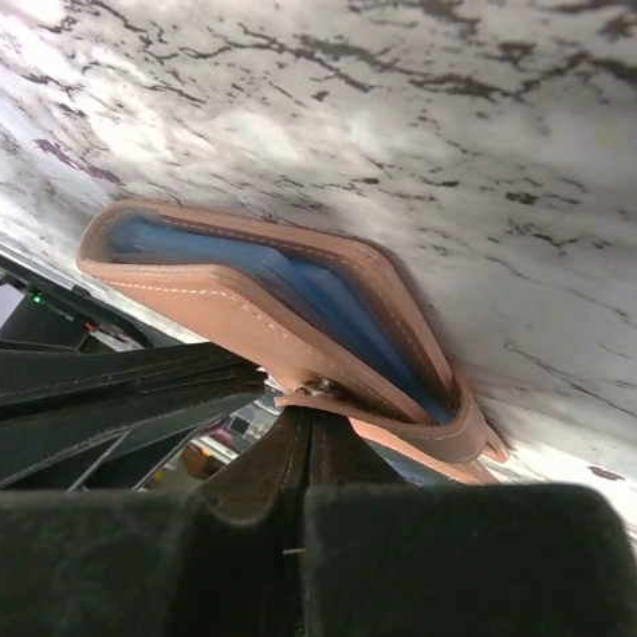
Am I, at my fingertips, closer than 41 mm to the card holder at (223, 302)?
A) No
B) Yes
A)

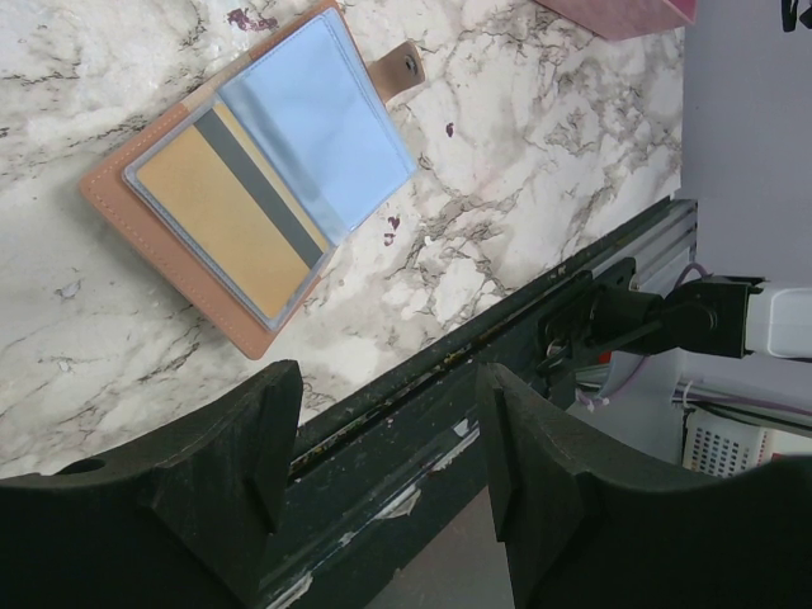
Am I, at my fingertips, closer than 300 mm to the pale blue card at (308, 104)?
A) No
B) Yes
B)

